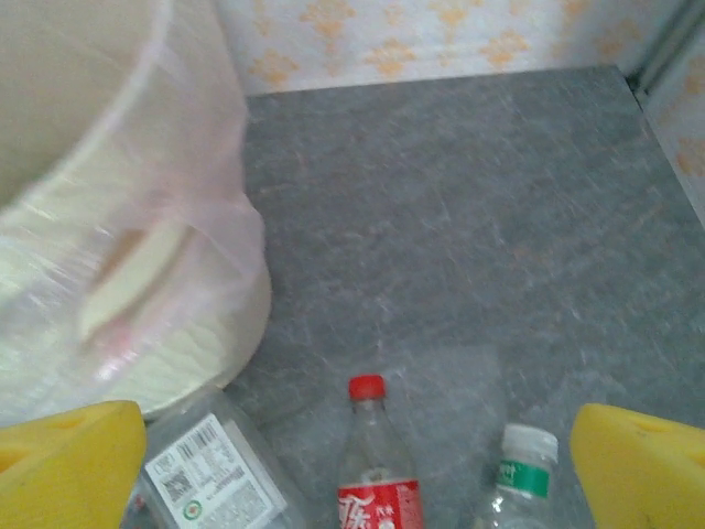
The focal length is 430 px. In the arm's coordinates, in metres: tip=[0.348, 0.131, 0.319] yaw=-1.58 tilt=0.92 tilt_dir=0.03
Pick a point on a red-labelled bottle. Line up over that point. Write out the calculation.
Red-labelled bottle: pixel (378, 484)
Spot straight below the gripper: (374, 461)
Gap right in the image ≈ 0.002 m
Gap up in the image ≈ -0.015 m
Image right, in the arm's axes = (cos(yaw), sin(yaw)) = (cos(-1.58), sin(-1.58)) = (-0.009, -1.000)
Image up, in the arm's axes = (-sin(yaw), cos(yaw)) = (1.000, -0.009)
Move = gap right × image right + gap up × image up = 0.002 × (-0.009, -1.000) + (-0.015) × (1.000, -0.009) = (-0.015, -0.002) m
Goal = tip + move = (0.348, 0.131) + (-0.015, -0.002) = (0.333, 0.129) m
Distance to move = √((-0.015)² + (-0.002)²) = 0.015 m
Lined up already (within 0.02 m)? 0.015 < 0.02, so yes
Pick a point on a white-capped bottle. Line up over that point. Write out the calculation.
White-capped bottle: pixel (518, 504)
Spot straight below the gripper: (374, 461)
Gap right in the image ≈ 0.106 m
Gap up in the image ≈ -0.029 m
Image right, in the arm's axes = (cos(yaw), sin(yaw)) = (cos(-1.58), sin(-1.58)) = (-0.009, -1.000)
Image up, in the arm's axes = (-sin(yaw), cos(yaw)) = (1.000, -0.009)
Move = gap right × image right + gap up × image up = 0.106 × (-0.009, -1.000) + (-0.029) × (1.000, -0.009) = (-0.030, -0.106) m
Goal = tip + move = (0.348, 0.131) + (-0.030, -0.106) = (0.318, 0.025) m
Distance to move = √((-0.030)² + (-0.106)²) = 0.110 m
Lined up already (within 0.02 m)? 0.110 ≥ 0.02, so no
